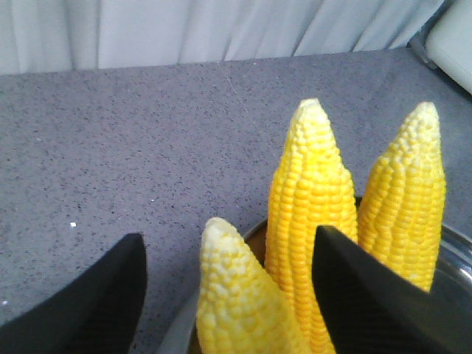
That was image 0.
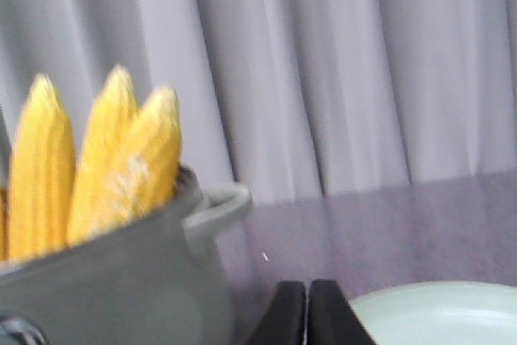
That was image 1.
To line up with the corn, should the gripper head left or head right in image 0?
right
